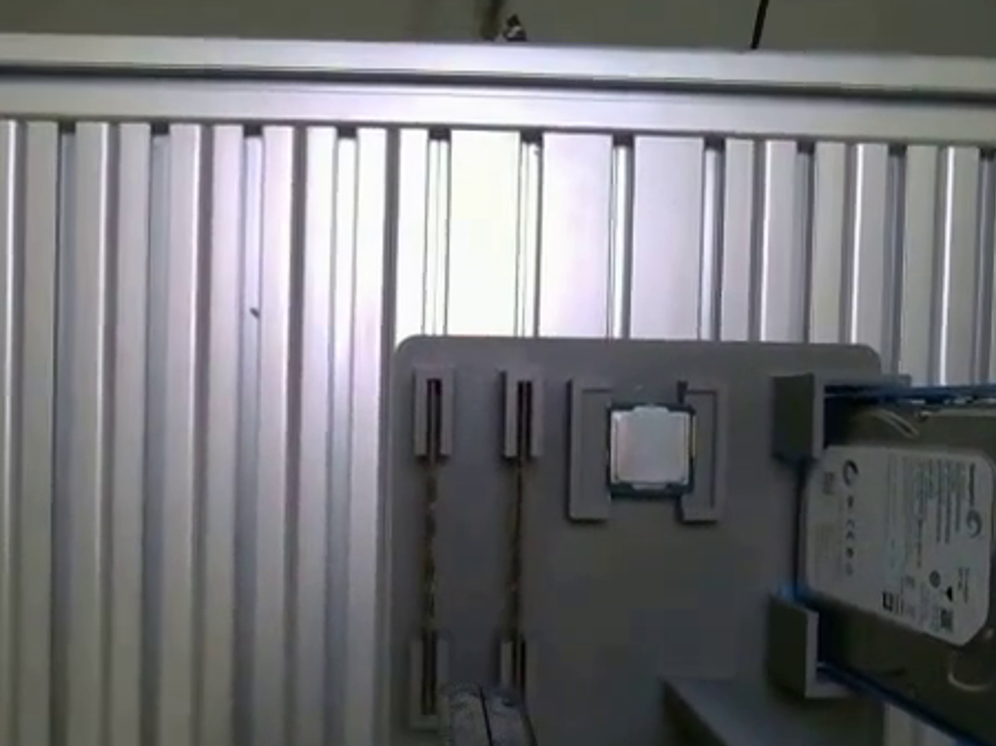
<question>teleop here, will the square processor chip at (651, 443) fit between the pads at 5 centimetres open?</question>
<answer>yes</answer>
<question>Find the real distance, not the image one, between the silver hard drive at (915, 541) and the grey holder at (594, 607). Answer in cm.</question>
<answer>12.8 centimetres</answer>
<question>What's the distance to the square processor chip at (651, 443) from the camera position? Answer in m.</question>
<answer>0.356 metres</answer>
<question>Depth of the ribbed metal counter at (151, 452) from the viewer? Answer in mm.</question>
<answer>374 millimetres</answer>
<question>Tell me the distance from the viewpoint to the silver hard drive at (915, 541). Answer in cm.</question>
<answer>28.5 centimetres</answer>
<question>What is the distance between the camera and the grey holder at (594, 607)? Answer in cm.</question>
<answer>36.9 centimetres</answer>
